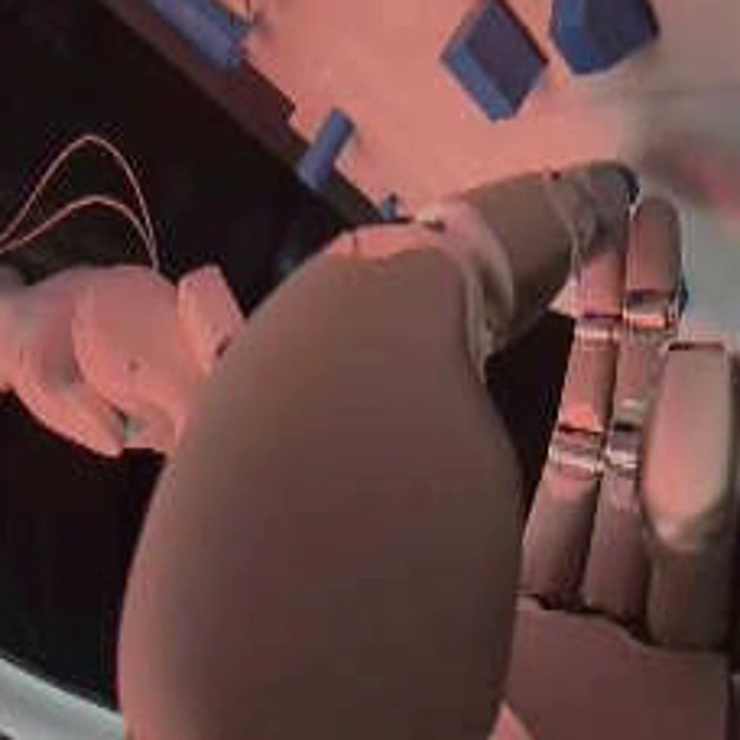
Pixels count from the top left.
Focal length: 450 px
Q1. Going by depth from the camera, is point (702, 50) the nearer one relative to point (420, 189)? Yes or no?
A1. Yes

